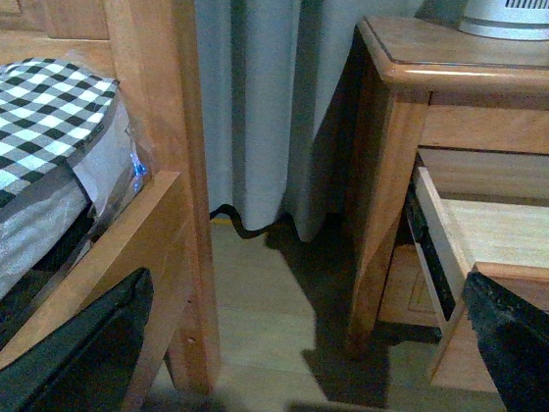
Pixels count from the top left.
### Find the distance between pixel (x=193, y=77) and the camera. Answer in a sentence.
It's about 377 mm away.

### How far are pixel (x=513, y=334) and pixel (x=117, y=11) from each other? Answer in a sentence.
The distance is about 335 mm.

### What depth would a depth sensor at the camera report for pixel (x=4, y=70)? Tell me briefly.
Around 317 mm.

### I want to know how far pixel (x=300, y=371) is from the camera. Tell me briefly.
Around 644 mm.

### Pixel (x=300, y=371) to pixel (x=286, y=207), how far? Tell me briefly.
Close to 410 mm.

